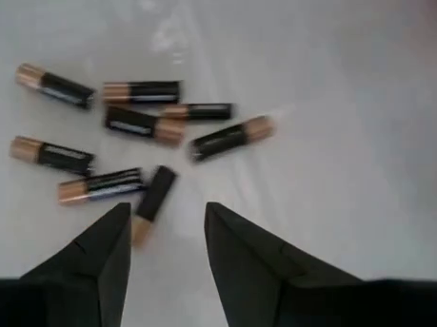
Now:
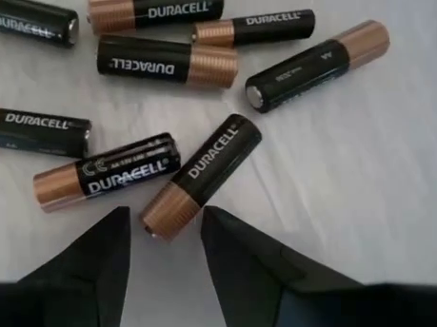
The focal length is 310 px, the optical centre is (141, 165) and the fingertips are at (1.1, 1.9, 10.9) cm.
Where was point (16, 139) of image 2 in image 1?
[51, 161]
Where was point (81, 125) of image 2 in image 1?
[90, 157]
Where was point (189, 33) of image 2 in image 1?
[160, 110]
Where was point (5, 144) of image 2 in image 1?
[44, 163]
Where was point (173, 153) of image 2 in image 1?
[142, 180]
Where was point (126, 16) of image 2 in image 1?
[124, 96]
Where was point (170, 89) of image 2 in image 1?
[145, 141]
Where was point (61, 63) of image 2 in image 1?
[82, 118]
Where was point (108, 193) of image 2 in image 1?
[102, 199]
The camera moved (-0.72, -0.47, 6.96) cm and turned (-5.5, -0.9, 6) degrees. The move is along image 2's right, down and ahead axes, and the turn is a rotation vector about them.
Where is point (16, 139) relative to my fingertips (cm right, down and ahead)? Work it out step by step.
In image 1: (51, 161)
Lens distortion: small
Corrected for the turn = (51, 161) rotated by (5.5, 0.9, -6) degrees = (54, 140)
Shift in x = 54 - 16 = 38 px
Pixels from centre = 54 - 141 = -87 px
Depth = (focal length · move right - pixels from centre · move ahead) / shift = (310 · (-0.72) - (-87) · 6.96) / 38 = (-223.2 - (-605.52)) / 38 = 382.32 / 38 = 10.1 cm
Right of the camera = (x - centre x) · depth / focal length = (16 - 141) · 10.1 / 310 = -4.1 cm
Down from the camera = (y - centre y) · depth / focal length = (139 - 165) · 10.1 / 310 = -0.8 cm
Offset = (right, down, depth) - fingertips = (-4.1, -0.8, 10.1) - (1.1, 1.9, 10.9) = (-5.2, -2.7, -0.8) cm
Between the fingers? no
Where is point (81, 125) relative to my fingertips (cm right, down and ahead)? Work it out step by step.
In image 1: (90, 157)
Lens distortion: small
Corrected for the turn = (90, 157) rotated by (5.5, 0.9, -6) degrees = (93, 132)
Shift in x = 93 - 81 = 12 px
Pixels from centre = 93 - 141 = -48 px
Depth = (focal length · move right - pixels from centre · move ahead) / shift = (310 · (-0.72) - (-48) · 6.96) / 12 = (-223.2 - (-334.08)) / 12 = 110.88 / 12 = 9.2 cm
Right of the camera = (x - centre x) · depth / focal length = (81 - 141) · 9.2 / 310 = -1.8 cm
Down from the camera = (y - centre y) · depth / focal length = (125 - 165) · 9.2 / 310 = -1.2 cm
Offset = (right, down, depth) - fingertips = (-1.8, -1.2, 9.2) - (1.1, 1.9, 10.9) = (-2.9, -3.1, -1.7) cm
Between the fingers? no
